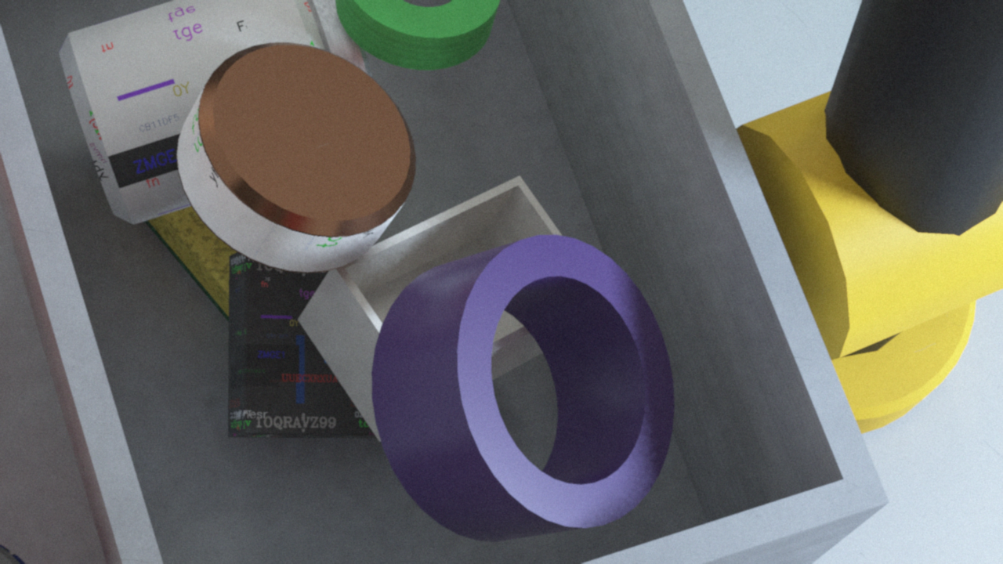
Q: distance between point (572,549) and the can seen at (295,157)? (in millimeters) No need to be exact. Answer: About 230mm.
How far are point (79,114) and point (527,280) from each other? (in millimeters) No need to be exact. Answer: About 194mm.
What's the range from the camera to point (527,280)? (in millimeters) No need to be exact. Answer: About 749mm.
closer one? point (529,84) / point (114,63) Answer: Point (114,63).
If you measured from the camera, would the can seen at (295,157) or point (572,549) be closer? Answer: The can seen at (295,157).
